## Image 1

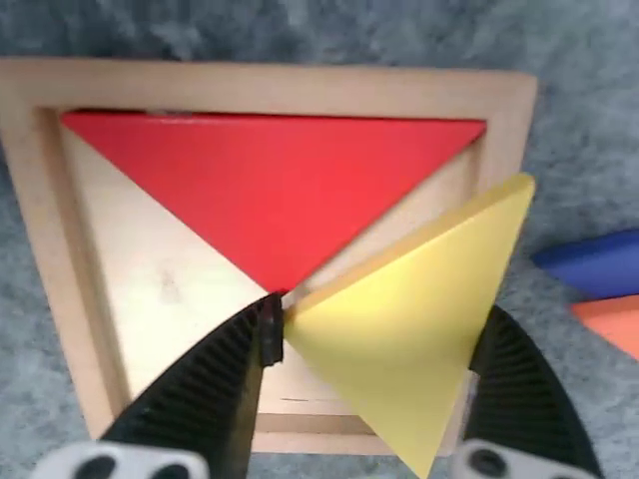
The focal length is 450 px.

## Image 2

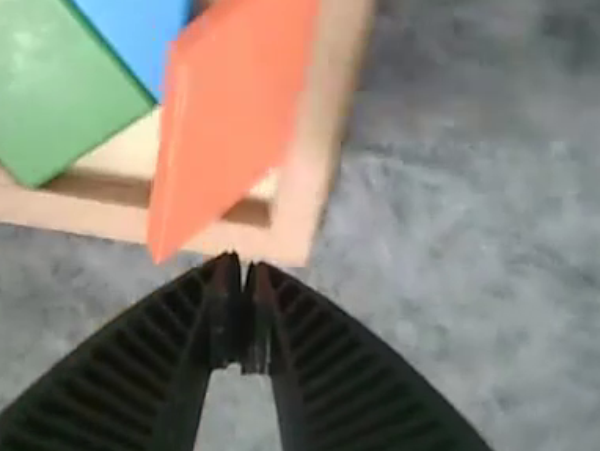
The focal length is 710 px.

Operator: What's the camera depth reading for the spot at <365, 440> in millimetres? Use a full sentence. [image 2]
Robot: The spot at <365, 440> sits 90 mm from the camera.
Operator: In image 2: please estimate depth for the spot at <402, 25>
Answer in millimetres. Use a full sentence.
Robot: The range from the camera to the spot at <402, 25> is 144 mm.
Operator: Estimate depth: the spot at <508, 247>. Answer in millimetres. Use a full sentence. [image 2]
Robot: The depth at the spot at <508, 247> is 178 mm.
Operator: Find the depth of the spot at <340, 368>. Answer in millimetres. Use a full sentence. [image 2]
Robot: The camera is separated from the spot at <340, 368> by 102 mm.
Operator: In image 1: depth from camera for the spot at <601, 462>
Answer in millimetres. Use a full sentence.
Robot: From where the picture was taken, the spot at <601, 462> is about 186 mm away.
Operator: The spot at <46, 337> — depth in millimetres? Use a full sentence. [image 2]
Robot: From the lens, the spot at <46, 337> is about 195 mm away.
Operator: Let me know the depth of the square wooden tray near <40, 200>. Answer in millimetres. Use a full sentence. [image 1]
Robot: The z-distance from the camera to the square wooden tray near <40, 200> is 120 mm.
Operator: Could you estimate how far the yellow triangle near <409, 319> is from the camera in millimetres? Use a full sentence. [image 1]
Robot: The depth of the yellow triangle near <409, 319> is 122 mm.
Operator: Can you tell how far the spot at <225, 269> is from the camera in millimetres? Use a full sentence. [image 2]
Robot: The distance between the lens and the spot at <225, 269> is 121 mm.
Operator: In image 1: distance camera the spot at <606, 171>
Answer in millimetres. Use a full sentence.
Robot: Along the camera's viewing axis, the spot at <606, 171> is 133 mm out.
